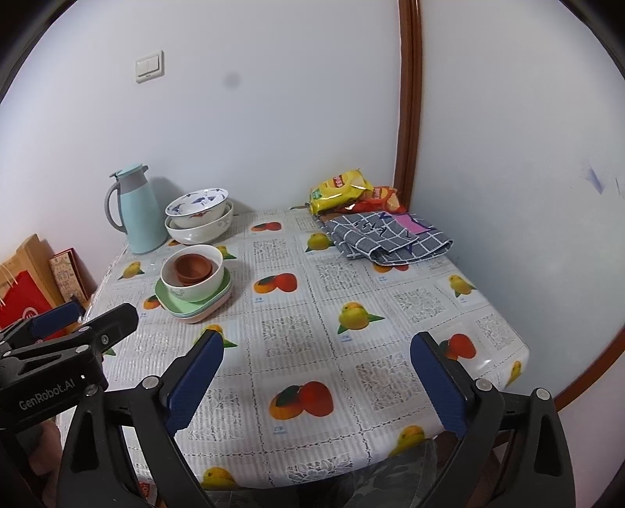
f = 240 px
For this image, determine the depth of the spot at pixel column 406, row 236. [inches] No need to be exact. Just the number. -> 22
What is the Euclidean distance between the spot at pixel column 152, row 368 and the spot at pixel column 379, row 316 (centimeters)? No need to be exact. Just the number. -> 39
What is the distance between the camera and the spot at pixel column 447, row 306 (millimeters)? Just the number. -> 404
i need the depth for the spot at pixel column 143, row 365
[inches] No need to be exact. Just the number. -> 12
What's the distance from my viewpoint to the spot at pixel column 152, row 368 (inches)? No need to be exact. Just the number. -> 12
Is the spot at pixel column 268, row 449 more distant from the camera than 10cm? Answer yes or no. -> yes
